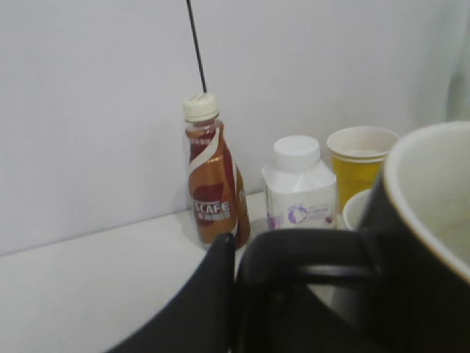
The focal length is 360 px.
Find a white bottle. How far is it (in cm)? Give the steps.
Pixel: (300, 187)
Edge pixels: (264, 182), (335, 182)
Apparent size = 335 − 264 = 71 px
Actual size ≈ 5.9 cm
Distance from the camera = focal length × actual size ÷ apparent size = 360 × 5.9 ÷ 71 = 29.9 cm
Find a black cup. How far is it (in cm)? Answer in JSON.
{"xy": [429, 243], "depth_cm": 6.6}
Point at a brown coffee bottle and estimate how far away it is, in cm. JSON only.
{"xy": [211, 180], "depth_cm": 34.5}
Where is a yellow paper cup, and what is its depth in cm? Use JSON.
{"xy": [360, 157], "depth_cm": 35.4}
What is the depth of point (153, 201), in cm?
44.9
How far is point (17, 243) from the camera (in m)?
0.430
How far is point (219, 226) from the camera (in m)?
0.359
